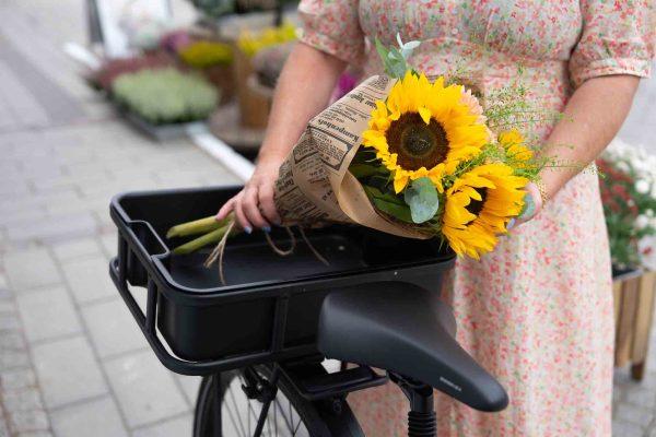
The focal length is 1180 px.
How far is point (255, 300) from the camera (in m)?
1.340
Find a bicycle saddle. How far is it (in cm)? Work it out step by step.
Pixel: (405, 339)
Edge pixels: (326, 299), (507, 398)
Size in the image = √((507 - 326)² + (398 - 299)²) = 206 px
Real size ≈ 22.7 cm
Distance = focal length · real size / size in the image = 1180 · 22.7 / 206 = 130.0 cm
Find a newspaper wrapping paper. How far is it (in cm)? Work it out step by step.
Pixel: (328, 167)
Edge pixels: (319, 224), (369, 78)
Size in the image = √((369 - 319)² + (224 - 78)²) = 154 px
Real size ≈ 17.7 cm
Distance = focal length · real size / size in the image = 1180 · 17.7 / 154 = 135.6 cm
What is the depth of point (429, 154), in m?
1.293
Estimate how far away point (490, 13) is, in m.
1.567
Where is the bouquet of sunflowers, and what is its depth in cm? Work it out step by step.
Pixel: (406, 163)
Edge pixels: (173, 228), (527, 146)
Size in the image = √((527 - 173)² + (228 - 146)²) = 363 px
Real size ≈ 40.8 cm
Distance = focal length · real size / size in the image = 1180 · 40.8 / 363 = 132.6 cm
